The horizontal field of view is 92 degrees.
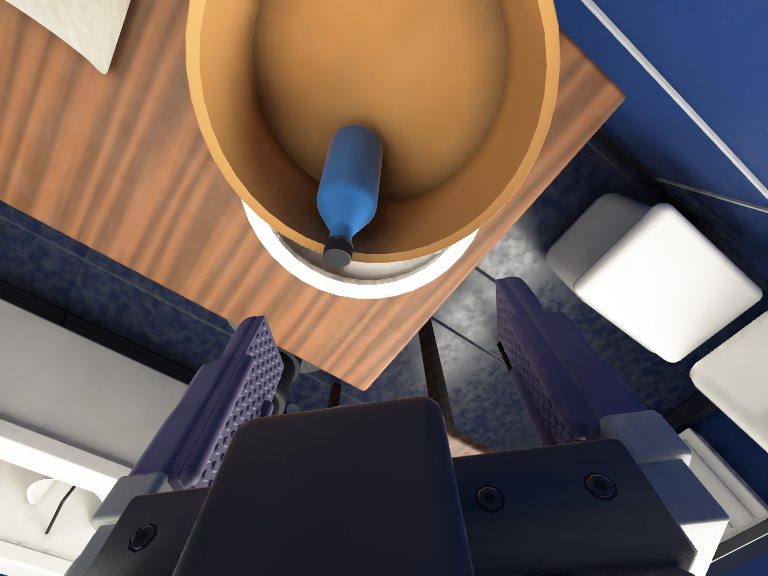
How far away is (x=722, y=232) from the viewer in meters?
1.35

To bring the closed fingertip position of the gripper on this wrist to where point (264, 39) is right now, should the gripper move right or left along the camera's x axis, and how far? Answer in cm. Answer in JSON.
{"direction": "left", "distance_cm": 13.8}

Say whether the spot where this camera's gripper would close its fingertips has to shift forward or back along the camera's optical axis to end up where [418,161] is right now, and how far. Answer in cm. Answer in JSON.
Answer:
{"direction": "forward", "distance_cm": 35.1}

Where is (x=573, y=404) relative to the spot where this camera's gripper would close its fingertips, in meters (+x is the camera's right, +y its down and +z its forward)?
(0.045, 0.012, -0.070)

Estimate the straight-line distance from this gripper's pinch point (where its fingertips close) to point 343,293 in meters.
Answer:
0.45

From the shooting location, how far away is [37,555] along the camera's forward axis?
1403 mm

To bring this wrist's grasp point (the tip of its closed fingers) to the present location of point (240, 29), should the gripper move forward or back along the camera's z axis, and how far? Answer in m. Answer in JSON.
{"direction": "forward", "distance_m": 0.225}

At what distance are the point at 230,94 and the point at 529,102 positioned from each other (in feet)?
0.99

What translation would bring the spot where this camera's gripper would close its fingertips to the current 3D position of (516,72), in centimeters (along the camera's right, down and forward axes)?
(14.2, -24.6, 23.8)

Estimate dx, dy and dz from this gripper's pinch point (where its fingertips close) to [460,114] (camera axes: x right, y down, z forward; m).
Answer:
(0.098, -0.237, 0.313)

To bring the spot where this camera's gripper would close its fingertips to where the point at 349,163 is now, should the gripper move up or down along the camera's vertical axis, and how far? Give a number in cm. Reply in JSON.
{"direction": "up", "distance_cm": 15.6}

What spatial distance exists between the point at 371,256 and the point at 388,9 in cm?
27.2

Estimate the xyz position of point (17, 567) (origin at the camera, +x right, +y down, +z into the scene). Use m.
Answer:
(-1.354, 1.033, 1.366)

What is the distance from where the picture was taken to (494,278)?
1.57 m

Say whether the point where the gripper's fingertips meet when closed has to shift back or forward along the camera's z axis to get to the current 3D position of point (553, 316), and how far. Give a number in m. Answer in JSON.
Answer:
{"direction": "back", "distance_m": 0.040}

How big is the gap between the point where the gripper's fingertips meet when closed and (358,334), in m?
0.58

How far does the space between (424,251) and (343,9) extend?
11.10 inches

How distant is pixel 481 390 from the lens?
1.86 meters

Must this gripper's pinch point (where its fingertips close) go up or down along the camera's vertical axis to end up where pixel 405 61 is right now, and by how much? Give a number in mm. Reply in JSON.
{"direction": "up", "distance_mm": 284}

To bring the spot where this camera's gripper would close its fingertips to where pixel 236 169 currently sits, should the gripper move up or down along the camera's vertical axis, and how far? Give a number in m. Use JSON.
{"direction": "up", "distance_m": 0.135}
